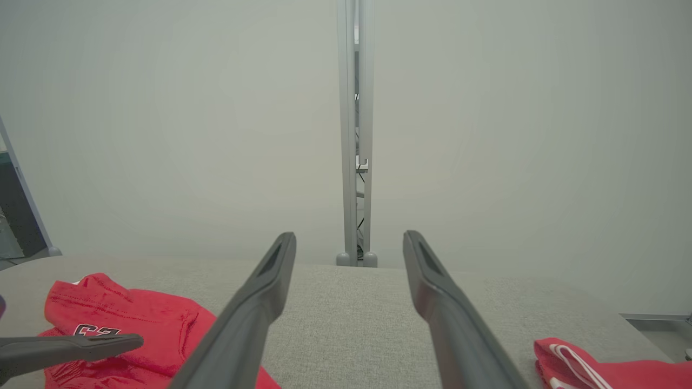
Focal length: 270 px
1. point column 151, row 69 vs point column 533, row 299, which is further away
point column 151, row 69
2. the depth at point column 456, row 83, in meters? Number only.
0.566
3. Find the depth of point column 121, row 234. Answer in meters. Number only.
0.776
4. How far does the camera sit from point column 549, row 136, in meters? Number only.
0.575
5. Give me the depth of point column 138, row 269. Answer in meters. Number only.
0.439
